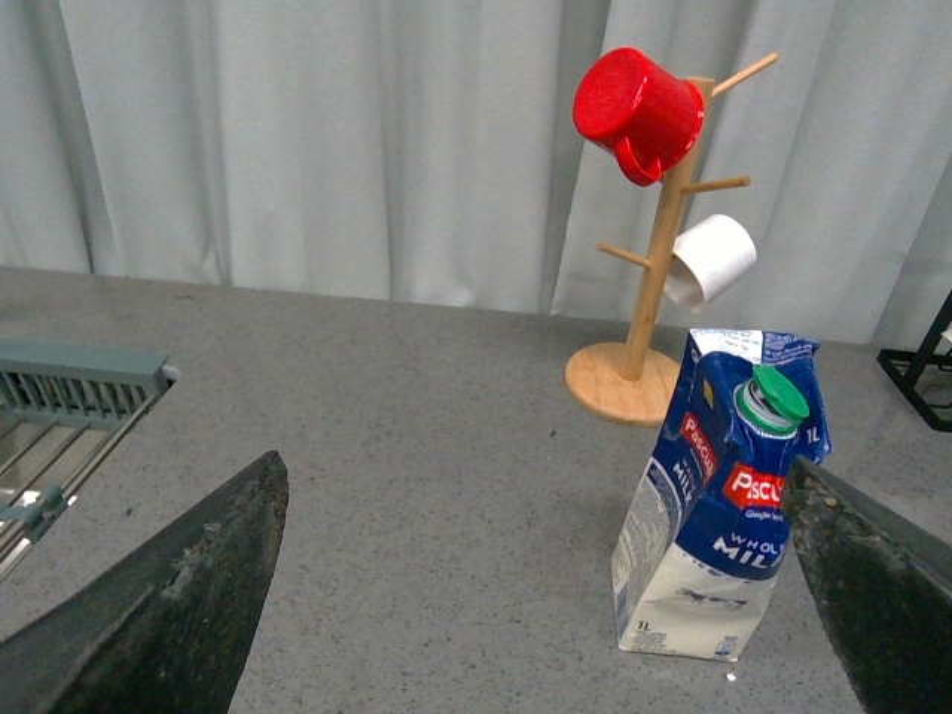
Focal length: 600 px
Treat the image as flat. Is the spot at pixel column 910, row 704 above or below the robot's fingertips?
Below
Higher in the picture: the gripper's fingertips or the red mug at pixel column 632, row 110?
The red mug at pixel column 632, row 110
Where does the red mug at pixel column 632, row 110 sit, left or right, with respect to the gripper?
Right
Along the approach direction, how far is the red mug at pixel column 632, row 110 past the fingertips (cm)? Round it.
36 cm
